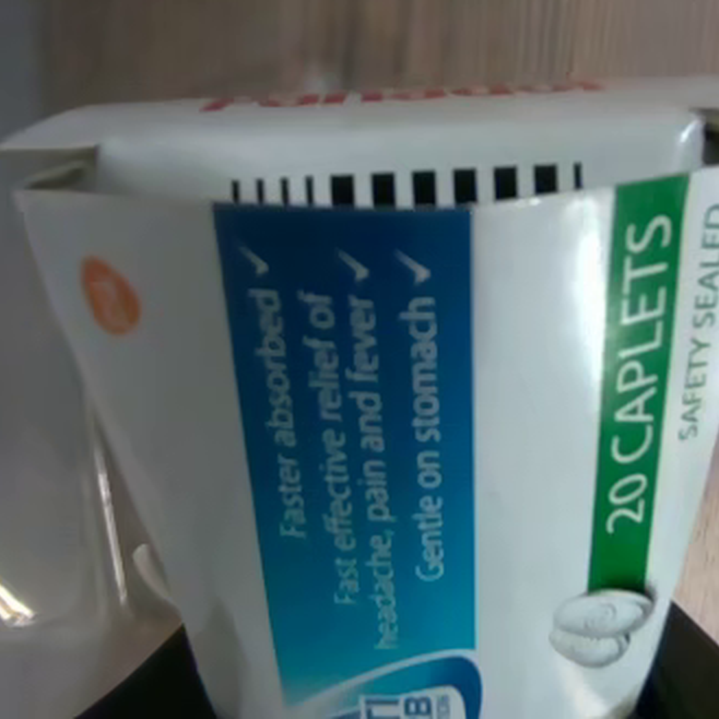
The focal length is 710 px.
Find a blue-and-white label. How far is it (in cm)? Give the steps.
Position in the image: (348, 302)
Edge pixels: (250, 464), (471, 459)
Apparent size = sqrt((471 - 250)^2 + (464 - 459)^2) = 221 px
Actual size ≈ 1.6 cm
Depth = focal length * actual size / apparent size = 710 * 1.6 / 221 = 5.1 cm
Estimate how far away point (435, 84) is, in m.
0.16
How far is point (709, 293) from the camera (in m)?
0.05
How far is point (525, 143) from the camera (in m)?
0.05
